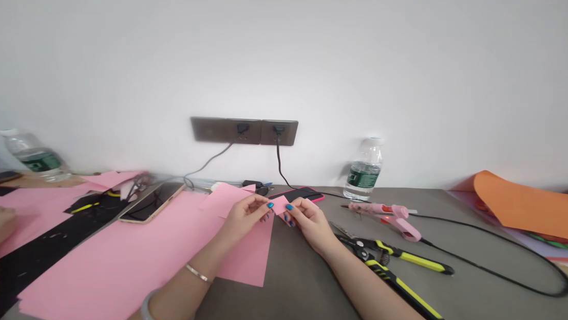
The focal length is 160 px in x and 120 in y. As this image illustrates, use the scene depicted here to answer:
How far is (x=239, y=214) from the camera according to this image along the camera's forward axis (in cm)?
28.5

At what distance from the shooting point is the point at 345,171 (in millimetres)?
489

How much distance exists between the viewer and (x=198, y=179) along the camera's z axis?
1.551ft

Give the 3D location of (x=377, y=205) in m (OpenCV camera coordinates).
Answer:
(0.186, 0.125, 0.372)

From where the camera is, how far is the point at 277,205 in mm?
321

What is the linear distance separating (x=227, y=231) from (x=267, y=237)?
102 mm

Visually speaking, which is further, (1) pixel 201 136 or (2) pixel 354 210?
(2) pixel 354 210

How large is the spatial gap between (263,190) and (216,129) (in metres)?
0.257

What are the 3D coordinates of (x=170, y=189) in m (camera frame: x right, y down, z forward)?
(-0.388, 0.134, 0.490)

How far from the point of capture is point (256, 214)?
0.961ft

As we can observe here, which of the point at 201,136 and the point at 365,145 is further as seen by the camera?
the point at 365,145

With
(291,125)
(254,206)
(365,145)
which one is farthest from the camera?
(365,145)

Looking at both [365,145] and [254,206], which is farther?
[365,145]

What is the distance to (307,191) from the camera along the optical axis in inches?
18.33

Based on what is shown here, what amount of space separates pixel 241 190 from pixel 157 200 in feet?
0.909

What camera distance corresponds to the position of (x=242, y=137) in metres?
0.387

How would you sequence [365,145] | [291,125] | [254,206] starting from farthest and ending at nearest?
[365,145] → [291,125] → [254,206]

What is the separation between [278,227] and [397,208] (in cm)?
23.5

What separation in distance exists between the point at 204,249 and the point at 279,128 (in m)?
0.328

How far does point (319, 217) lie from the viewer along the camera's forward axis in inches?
12.48

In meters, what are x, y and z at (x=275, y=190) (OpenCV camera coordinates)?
(-0.027, 0.118, 0.475)

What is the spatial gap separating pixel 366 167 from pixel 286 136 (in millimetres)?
223

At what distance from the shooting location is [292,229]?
0.354 m
